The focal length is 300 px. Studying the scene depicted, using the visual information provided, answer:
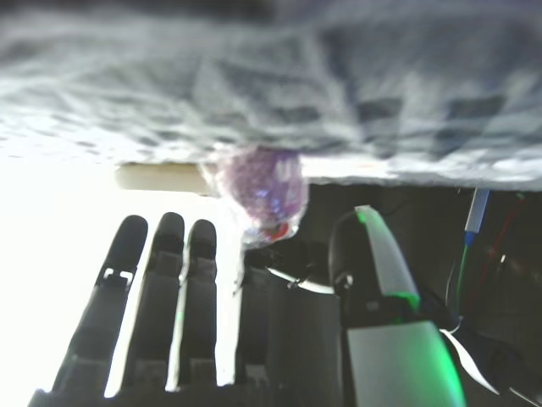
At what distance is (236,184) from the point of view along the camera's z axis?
0.110m

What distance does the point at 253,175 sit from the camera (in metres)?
0.109

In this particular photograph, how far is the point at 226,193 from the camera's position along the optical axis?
11.2 cm

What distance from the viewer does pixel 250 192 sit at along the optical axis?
111mm

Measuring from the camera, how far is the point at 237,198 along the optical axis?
0.112m

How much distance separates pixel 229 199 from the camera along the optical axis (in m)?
0.113
